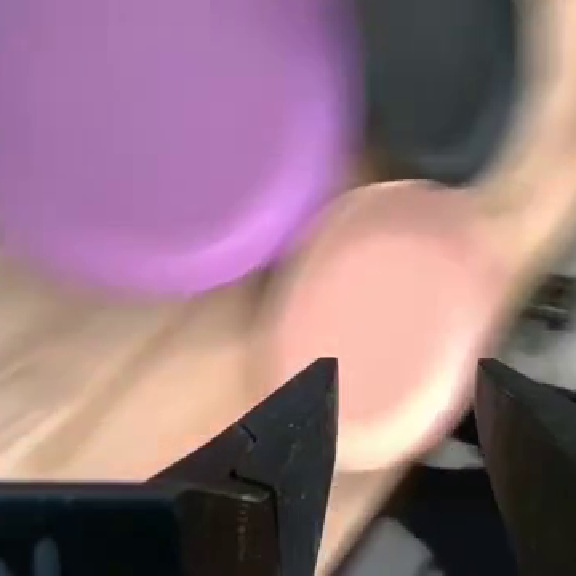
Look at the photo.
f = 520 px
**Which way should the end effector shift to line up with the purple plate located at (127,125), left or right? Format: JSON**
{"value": "left"}

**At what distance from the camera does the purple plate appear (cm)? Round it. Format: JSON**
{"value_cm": 24}

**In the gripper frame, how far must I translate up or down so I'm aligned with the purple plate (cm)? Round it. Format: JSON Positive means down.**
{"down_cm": -5}

